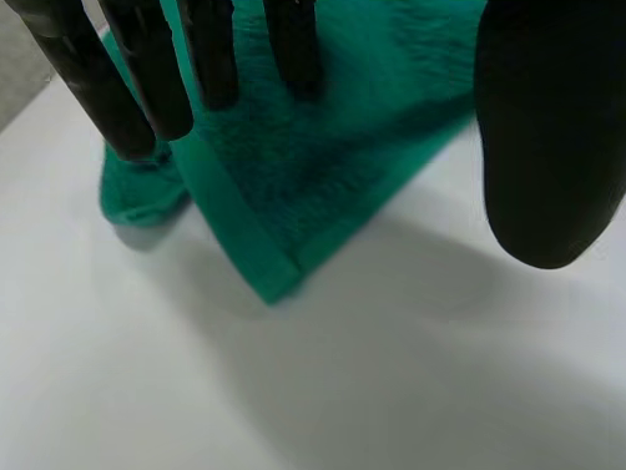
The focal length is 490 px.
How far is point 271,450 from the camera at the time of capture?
0.143 metres

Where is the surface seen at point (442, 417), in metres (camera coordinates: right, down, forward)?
(0.032, 0.046, 0.125)

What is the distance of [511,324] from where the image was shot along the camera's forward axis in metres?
0.131

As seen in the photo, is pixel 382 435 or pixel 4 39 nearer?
pixel 382 435

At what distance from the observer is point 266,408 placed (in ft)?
0.498

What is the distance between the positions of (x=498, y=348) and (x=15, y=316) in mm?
245

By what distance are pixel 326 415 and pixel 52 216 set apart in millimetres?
245

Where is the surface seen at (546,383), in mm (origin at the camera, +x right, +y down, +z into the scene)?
(55, 35, 119)

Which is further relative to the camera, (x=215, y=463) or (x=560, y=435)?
(x=215, y=463)

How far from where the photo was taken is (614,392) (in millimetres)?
113

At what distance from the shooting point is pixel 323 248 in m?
0.173

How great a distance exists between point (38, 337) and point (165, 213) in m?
0.087

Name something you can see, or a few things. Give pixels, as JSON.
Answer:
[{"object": "towel", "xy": [352, 109]}]

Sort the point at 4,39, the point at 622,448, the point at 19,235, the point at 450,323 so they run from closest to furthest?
the point at 622,448 < the point at 450,323 < the point at 19,235 < the point at 4,39

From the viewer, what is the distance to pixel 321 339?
156mm

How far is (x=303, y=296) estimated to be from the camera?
6.63 inches

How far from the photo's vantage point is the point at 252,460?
144 mm

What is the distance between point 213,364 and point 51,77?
0.479 meters
